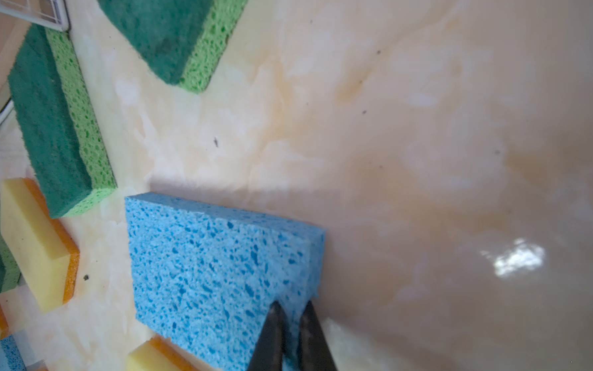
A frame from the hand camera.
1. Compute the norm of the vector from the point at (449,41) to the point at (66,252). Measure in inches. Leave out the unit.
11.7
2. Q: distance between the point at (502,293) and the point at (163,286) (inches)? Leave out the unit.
5.8
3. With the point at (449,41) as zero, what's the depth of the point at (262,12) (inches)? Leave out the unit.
0.9
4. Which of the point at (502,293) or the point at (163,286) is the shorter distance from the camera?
point at (502,293)
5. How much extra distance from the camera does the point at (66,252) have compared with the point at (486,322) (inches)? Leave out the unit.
4.7
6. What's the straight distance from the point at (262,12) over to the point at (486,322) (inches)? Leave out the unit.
5.2
